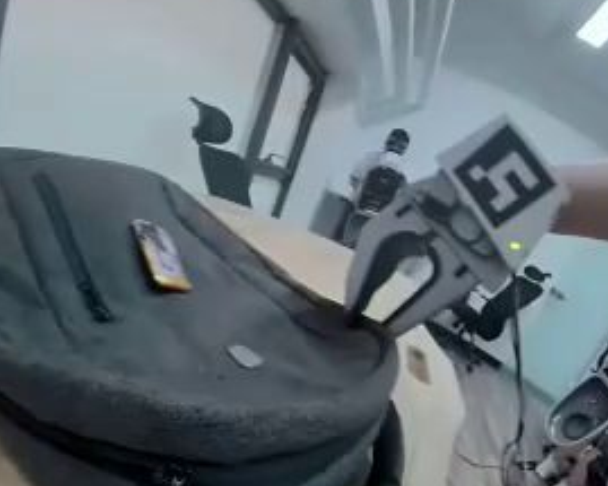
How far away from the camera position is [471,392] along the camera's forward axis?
2505mm

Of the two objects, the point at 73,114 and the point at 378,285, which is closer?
the point at 378,285

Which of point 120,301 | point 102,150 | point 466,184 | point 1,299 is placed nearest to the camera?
point 1,299

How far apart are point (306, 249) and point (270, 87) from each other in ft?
4.970

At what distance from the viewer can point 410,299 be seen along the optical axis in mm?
297

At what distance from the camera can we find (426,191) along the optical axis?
28.5 cm

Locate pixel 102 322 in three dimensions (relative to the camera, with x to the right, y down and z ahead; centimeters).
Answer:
(-12.1, 4.4, 18.1)

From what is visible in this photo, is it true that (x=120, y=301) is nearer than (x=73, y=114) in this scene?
Yes

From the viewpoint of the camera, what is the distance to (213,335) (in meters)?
0.217

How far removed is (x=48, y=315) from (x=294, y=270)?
459 mm

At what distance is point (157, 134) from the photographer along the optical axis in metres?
1.225

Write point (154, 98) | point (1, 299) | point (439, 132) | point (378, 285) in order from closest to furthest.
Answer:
point (1, 299) → point (378, 285) → point (154, 98) → point (439, 132)

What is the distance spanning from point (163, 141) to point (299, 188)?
1.743 metres

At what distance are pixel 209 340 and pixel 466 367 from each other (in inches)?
128.90

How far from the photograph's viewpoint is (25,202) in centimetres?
21.1

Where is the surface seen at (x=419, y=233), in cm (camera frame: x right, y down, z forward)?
(9.3, -0.9, 30.1)

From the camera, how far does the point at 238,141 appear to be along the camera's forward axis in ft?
6.225

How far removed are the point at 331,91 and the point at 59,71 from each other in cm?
226.7

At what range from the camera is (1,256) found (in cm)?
16.7

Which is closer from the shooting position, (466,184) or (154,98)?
(466,184)

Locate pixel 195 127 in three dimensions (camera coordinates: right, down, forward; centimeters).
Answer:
(-38.5, -45.9, 132.2)

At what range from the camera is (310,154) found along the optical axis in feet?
9.498

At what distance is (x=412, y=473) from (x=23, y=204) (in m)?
0.352
